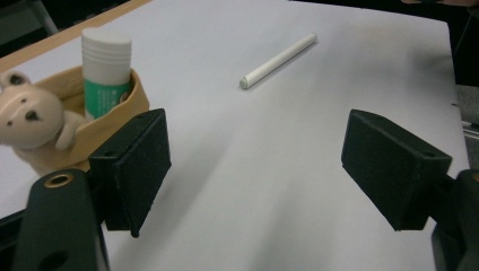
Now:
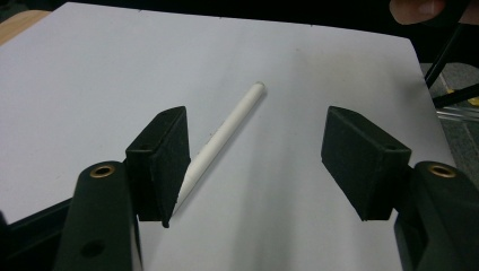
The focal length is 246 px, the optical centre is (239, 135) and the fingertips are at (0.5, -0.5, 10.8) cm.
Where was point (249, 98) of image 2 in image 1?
[304, 41]
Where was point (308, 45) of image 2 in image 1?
[356, 20]
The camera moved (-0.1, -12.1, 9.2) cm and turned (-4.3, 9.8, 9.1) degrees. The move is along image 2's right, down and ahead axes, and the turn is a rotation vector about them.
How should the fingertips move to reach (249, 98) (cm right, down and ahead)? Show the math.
Match in image 1: (304, 41)
Lens distortion: small
Without the rotation = (304, 41) rotated by (4.3, -9.8, -9.1) degrees = (245, 16)
Disparity in y = 16 - 98 = -82 px
Pixels from centre = 16 - 135 = -119 px
Depth = (focal length × move down - pixels from centre × move ahead) / disparity = (246 × (-12.1) - (-119) × 9.2) / (-82) = (-2976.6 - (-1094.8)) / (-82) = -1881.8 / (-82) = 22.9 cm
Right of the camera = (x - centre x) × depth / focal length = (249 - 239) × 22.9 / 246 = 0.9 cm
Down from the camera = (y - centre y) × depth / focal length = (98 - 135) × 22.9 / 246 = -3.4 cm
Offset = (right, down, depth) - fingertips = (0.9, -3.4, 22.9) - (0.5, -0.5, 10.8) = (0.4, -2.9, 12.1) cm
Would the fingertips close on that exact spot? no
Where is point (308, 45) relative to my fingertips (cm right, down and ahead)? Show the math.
Match in image 1: (356, 20)
Lens distortion: small
Without the rotation = (356, 20) rotated by (4.3, -9.8, -9.1) degrees = (291, -10)
Disparity in y = -10 - 45 = -55 px
Pixels from centre = -10 - 135 = -145 px
Depth = (focal length × move down - pixels from centre × move ahead) / disparity = (246 × (-12.1) - (-145) × 9.2) / (-55) = (-2976.6 - (-1334)) / (-55) = -1642.6 / (-55) = 29.9 cm
Right of the camera ≈ 8.5 cm
Down from the camera ≈ -11.1 cm
Offset = (right, down, depth) - fingertips = (8.5, -11.1, 29.9) - (0.5, -0.5, 10.8) = (8.0, -10.6, 19.1) cm
Would the fingertips close on that exact spot? no
